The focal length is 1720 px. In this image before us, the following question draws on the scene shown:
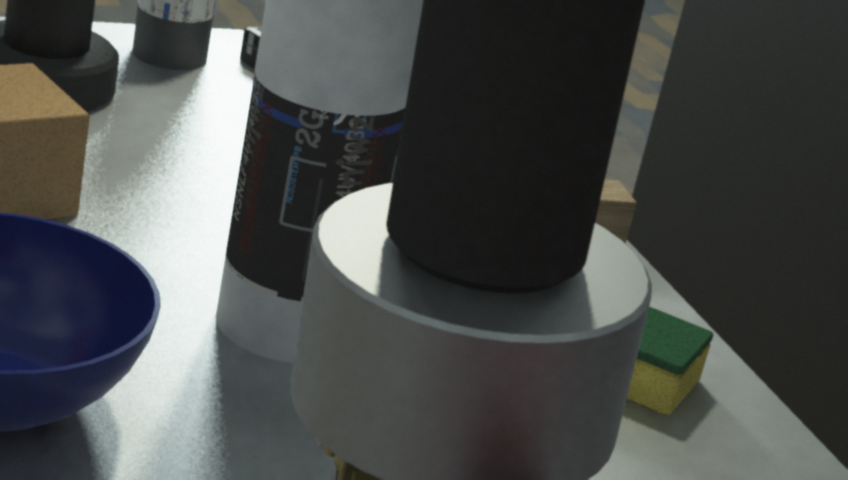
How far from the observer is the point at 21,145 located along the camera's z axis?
104.2cm

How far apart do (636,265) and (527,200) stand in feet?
0.144

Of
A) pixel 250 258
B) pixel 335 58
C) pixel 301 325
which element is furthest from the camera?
pixel 250 258

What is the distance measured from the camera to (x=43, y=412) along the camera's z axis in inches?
32.60

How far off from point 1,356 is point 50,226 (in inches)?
2.99

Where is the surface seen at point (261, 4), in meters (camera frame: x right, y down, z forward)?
(-0.368, -0.533, 3.896)

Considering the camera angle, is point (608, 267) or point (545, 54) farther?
point (608, 267)

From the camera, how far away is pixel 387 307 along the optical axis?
330 millimetres

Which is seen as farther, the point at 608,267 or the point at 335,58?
the point at 335,58

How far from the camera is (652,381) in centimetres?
100.2

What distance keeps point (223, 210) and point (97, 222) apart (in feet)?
0.295

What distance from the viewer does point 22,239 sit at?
3.095ft

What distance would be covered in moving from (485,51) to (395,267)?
0.166 feet

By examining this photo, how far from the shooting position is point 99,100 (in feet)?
4.074

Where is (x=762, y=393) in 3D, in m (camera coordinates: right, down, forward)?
(0.208, 0.094, 1.056)

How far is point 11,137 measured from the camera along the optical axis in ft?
3.398

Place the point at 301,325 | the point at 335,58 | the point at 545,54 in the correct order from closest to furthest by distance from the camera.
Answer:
the point at 545,54 → the point at 301,325 → the point at 335,58

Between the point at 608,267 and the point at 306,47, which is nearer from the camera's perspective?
the point at 608,267

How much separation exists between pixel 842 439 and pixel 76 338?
714mm

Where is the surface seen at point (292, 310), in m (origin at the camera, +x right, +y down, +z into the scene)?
(-0.074, 0.040, 0.965)

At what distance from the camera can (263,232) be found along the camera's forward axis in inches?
37.46

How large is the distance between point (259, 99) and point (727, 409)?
338 millimetres

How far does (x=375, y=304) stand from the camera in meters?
0.331
